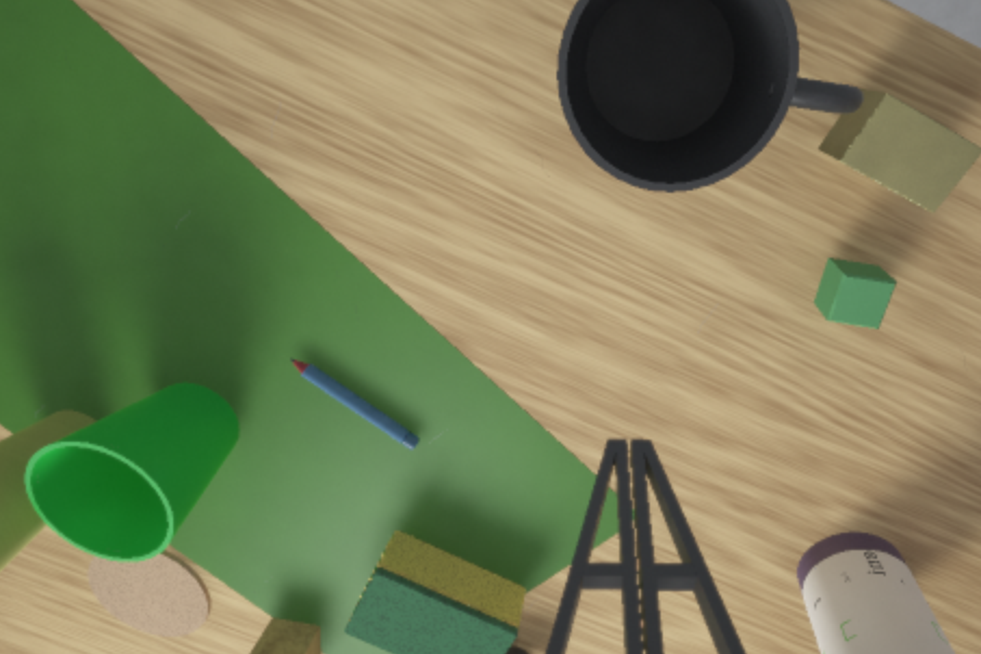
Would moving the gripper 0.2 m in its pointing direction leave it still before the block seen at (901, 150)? no
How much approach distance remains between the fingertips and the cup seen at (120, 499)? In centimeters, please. 11.7 cm
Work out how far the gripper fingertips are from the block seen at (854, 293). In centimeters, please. 22.7 cm
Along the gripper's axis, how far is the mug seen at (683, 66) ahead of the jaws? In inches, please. 8.7 in
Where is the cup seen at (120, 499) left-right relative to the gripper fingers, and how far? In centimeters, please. left by 29.0 cm
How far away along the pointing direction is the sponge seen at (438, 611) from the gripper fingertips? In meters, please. 0.083 m
